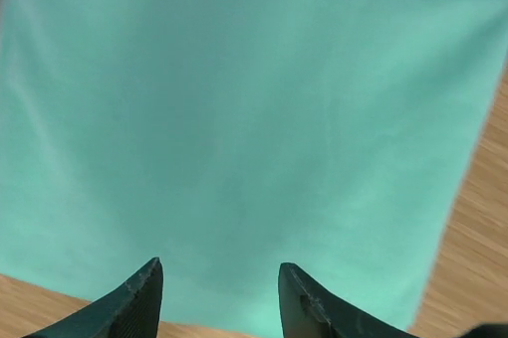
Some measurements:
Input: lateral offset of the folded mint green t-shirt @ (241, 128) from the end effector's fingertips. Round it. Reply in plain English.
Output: Seen from the wrist camera, the folded mint green t-shirt is offset from the fingertips by 1 cm to the right.
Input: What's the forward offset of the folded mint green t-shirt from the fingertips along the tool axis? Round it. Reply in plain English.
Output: For the fingertips to be even with the folded mint green t-shirt, the arm must advance 8 cm.
